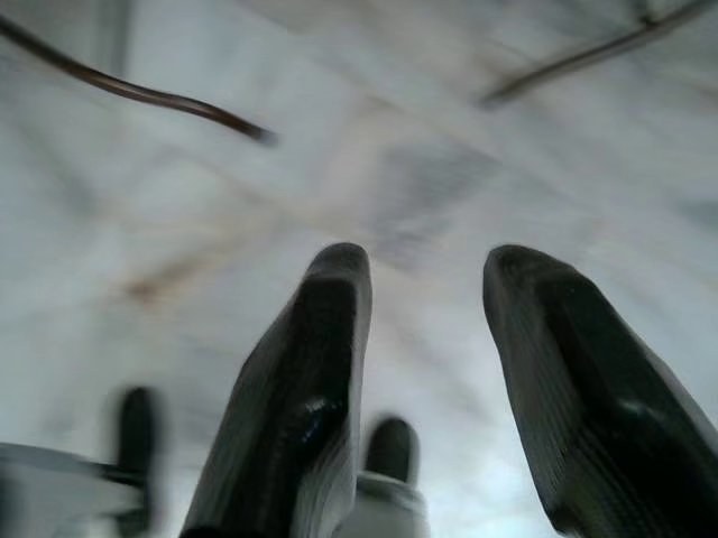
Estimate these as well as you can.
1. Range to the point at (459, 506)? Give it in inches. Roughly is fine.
23
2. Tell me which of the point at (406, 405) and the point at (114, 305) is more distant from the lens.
point at (114, 305)
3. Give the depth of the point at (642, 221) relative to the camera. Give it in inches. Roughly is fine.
32
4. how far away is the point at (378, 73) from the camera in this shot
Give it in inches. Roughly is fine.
33
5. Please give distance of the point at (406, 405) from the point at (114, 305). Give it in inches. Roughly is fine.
20
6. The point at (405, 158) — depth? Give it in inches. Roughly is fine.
32
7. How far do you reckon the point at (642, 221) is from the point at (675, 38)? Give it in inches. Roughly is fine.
15
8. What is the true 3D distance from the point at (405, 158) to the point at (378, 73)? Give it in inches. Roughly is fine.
7
